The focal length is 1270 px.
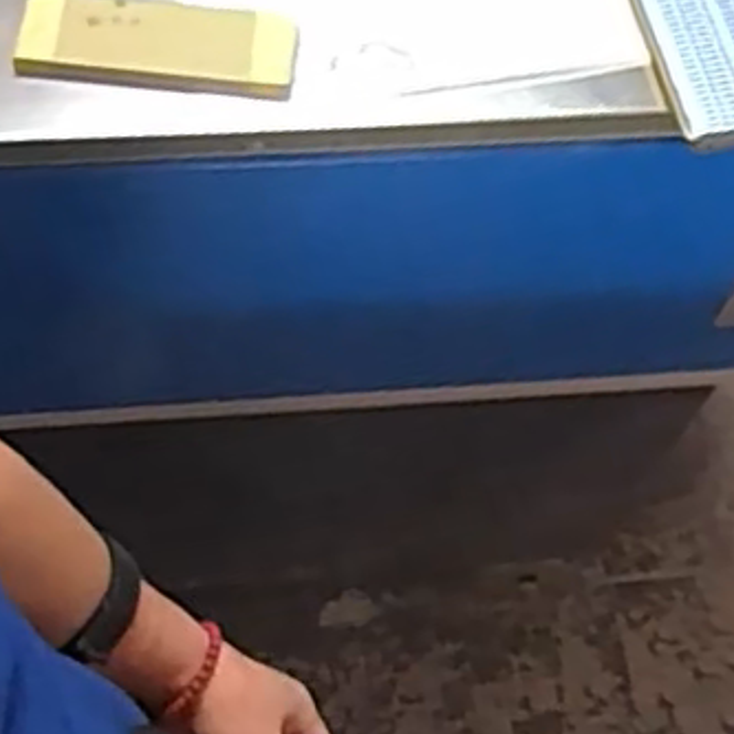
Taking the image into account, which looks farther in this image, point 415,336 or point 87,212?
point 415,336

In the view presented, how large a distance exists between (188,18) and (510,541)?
0.796 meters

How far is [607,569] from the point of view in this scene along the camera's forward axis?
160.8 cm

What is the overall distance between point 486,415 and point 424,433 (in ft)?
0.216

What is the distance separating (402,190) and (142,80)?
16.8cm

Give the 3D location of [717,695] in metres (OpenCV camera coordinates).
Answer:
(0.407, 0.381, 1.495)

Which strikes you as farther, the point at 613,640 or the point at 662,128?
the point at 613,640

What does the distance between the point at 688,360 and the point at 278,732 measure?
1.596ft

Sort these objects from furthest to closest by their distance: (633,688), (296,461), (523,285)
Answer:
(633,688) > (296,461) > (523,285)

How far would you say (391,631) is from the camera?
153.4 cm

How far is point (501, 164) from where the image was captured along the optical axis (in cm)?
74.4

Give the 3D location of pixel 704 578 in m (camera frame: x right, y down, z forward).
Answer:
(0.420, 0.262, 1.596)

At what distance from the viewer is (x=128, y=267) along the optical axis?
82.1 cm

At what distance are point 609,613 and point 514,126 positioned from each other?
95.1 cm

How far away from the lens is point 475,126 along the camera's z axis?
71.6cm

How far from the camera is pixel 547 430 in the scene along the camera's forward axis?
1135 mm

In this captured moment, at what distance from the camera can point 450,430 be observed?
44.88 inches

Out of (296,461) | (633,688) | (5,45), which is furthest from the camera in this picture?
(633,688)

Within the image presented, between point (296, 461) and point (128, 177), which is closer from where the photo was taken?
point (128, 177)

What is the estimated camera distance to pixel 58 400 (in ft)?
3.188

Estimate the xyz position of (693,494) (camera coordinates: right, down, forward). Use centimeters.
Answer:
(41.7, 16.2, 163.3)

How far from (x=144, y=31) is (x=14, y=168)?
0.349 ft

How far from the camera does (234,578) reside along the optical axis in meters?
1.410
